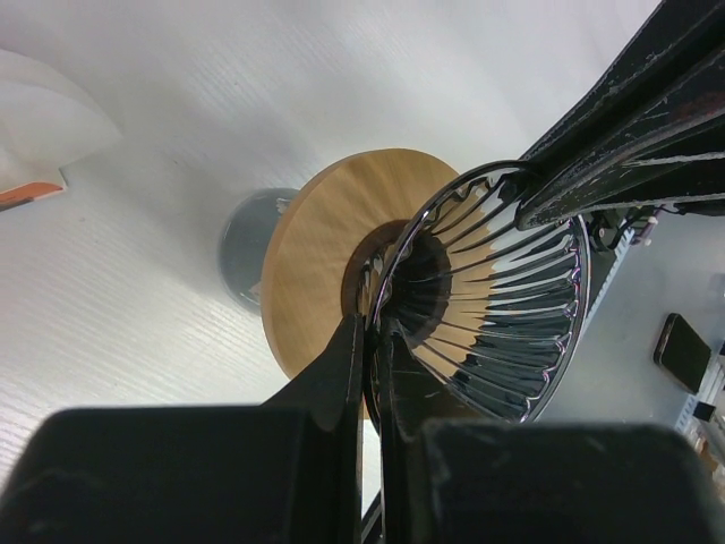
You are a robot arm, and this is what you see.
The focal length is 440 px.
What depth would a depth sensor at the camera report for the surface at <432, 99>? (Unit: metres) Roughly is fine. The distance from the camera to the surface at <432, 99> is 0.36 m.
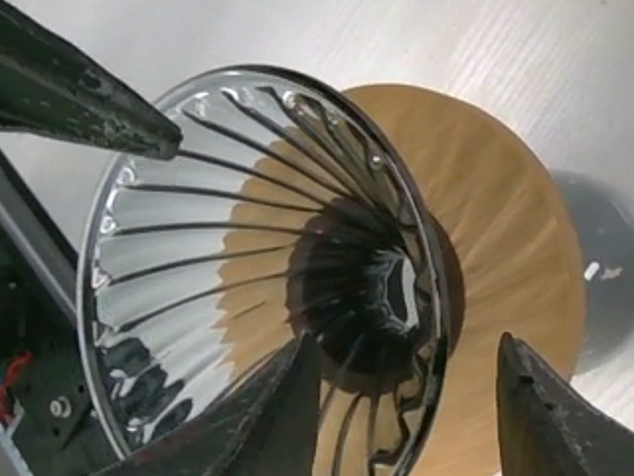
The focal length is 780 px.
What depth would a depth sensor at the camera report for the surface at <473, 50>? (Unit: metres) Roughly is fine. The distance from the camera to the surface at <473, 50> is 0.35 m.
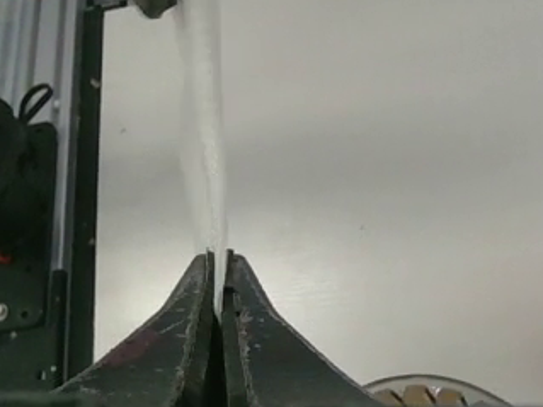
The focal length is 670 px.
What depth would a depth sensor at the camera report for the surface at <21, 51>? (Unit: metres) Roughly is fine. The distance from the camera to the surface at <21, 51> is 0.67 m.
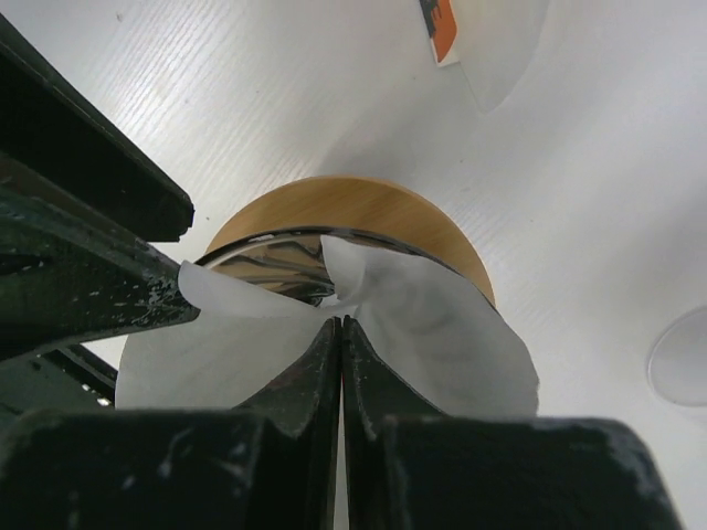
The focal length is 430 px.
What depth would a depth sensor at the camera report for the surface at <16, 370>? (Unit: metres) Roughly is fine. The distance from the camera to the surface at <16, 370> is 0.35 m.
